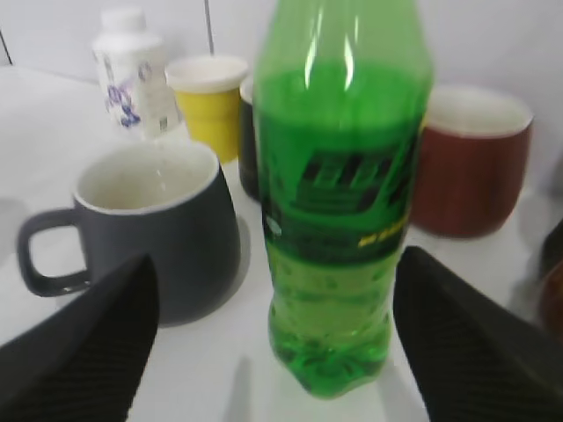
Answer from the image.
the spot at pixel 95,206 vs the spot at pixel 462,76 nearer: The spot at pixel 95,206
measured depth of the spot at pixel 449,214: 28.4 centimetres
depth reading for the spot at pixel 183,156: 25.8 centimetres
est. distance the spot at pixel 183,156 to the spot at pixel 197,25: 26.0 centimetres
the spot at pixel 286,392 range from camera: 19.8 centimetres
